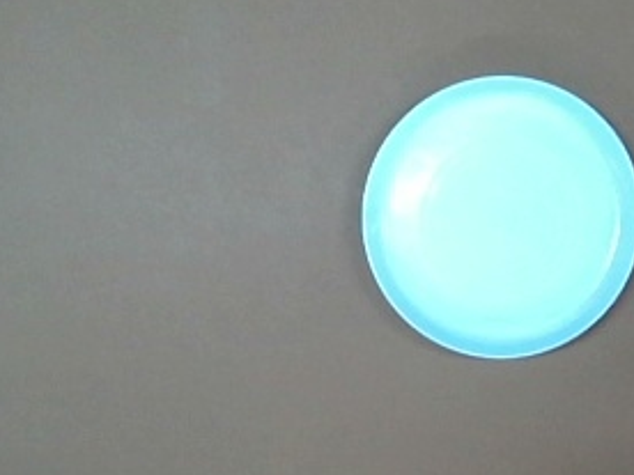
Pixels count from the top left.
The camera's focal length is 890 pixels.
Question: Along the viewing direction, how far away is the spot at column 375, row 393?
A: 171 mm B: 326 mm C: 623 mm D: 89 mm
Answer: C

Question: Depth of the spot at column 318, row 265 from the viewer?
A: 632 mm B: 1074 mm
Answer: A

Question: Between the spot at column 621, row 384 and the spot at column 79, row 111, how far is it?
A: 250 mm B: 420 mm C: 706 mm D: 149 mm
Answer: B

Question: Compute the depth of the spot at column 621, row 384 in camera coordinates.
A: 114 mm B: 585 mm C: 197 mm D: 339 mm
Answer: B

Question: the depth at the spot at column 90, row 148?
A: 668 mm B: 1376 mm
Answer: A

